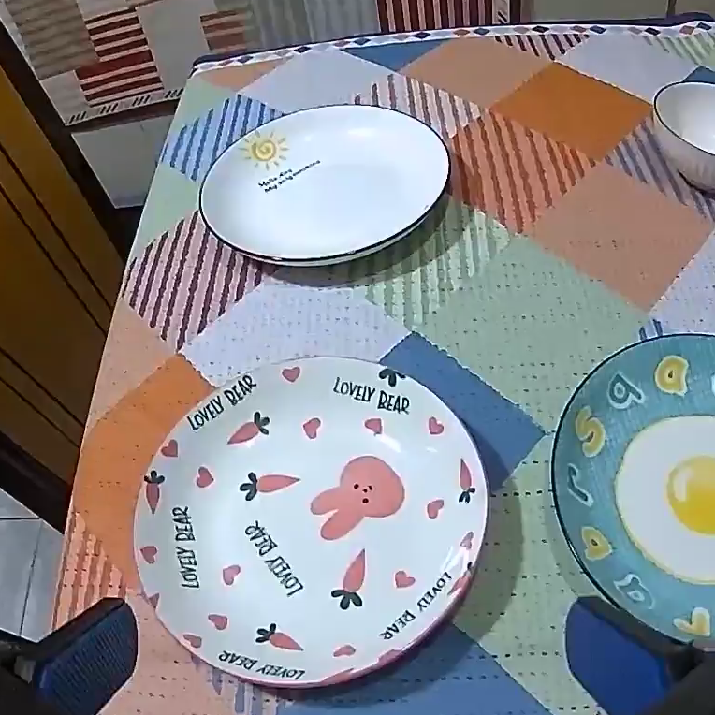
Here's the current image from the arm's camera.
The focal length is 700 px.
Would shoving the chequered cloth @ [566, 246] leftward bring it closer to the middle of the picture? Yes
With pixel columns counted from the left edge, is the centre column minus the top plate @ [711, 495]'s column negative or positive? Negative
